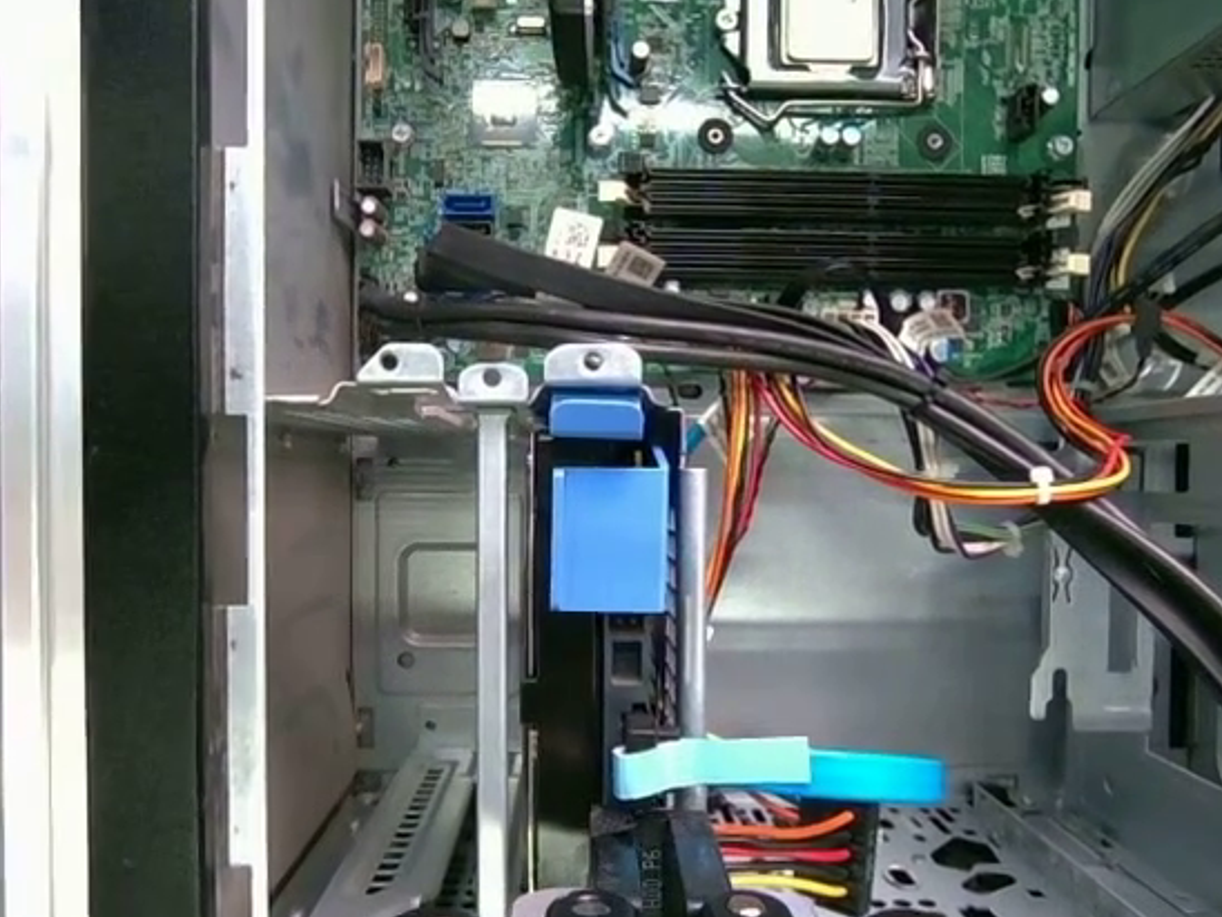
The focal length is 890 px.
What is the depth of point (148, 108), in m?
0.14
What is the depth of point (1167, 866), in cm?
25.3
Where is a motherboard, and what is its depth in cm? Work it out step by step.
Location: (723, 123)
Edge pixels: (358, 150), (1078, 165)
Size in pixels = √((1078 - 358)² + (165 - 150)²) = 720 px
True size ≈ 24.3 cm
Depth = focal length × true size / size in pixels = 890 × 24.3 / 720 = 30.0 cm
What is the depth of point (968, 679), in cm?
31.9
